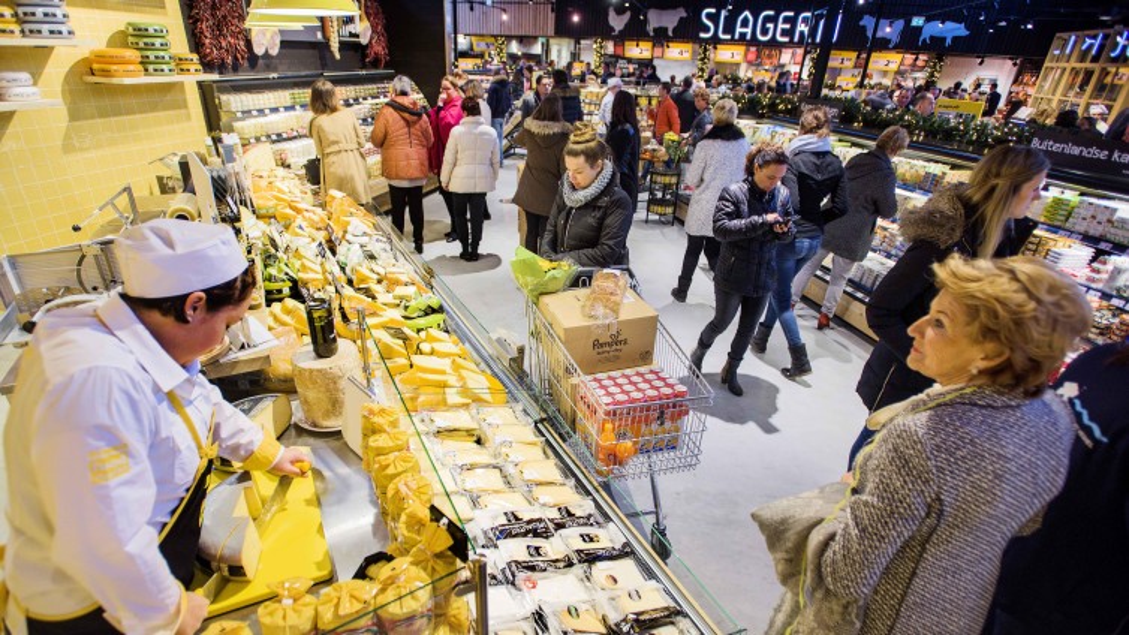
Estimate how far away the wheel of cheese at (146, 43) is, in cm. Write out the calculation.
Edge pixels: (127, 42), (170, 44)
Actual size ~ 36.7 cm
Size in pixels = sqrt((170 - 127)**2 + (44 - 42)**2) = 43 px
Focal length ~ 570 px
Distance = focal length * actual size / size in pixels = 570 * 36.7 / 43 = 486.5 cm
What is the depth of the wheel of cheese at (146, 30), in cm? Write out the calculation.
Edge pixels: (124, 28), (168, 31)
Actual size ~ 37.2 cm
Size in pixels = sqrt((168 - 124)**2 + (31 - 28)**2) = 44 px
Distance = focal length * actual size / size in pixels = 570 * 37.2 / 44 = 481.9 cm
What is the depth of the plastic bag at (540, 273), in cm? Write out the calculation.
Edge pixels: (510, 261), (573, 281)
Actual size ~ 29.9 cm
Size in pixels = sqrt((573 - 510)**2 + (281 - 261)**2) = 66 px
Distance = focal length * actual size / size in pixels = 570 * 29.9 / 66 = 258.2 cm
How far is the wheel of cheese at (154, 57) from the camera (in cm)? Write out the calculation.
Edge pixels: (139, 55), (174, 56)
Actual size ~ 29.7 cm
Size in pixels = sqrt((174 - 139)**2 + (56 - 55)**2) = 35 px
Distance = focal length * actual size / size in pixels = 570 * 29.7 / 35 = 483.7 cm
